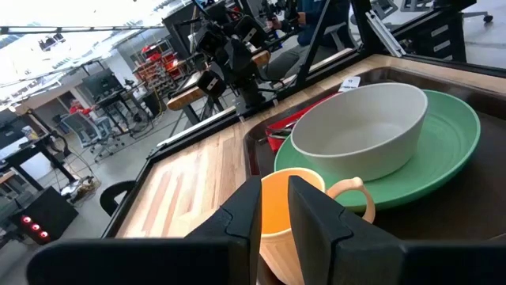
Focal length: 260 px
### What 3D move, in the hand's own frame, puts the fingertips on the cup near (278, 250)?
right: 0.009 meters, then down: 0.095 meters, then forward: 0.068 meters

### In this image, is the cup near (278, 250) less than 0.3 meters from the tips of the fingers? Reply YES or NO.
YES

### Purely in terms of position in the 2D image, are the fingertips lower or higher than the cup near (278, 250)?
higher

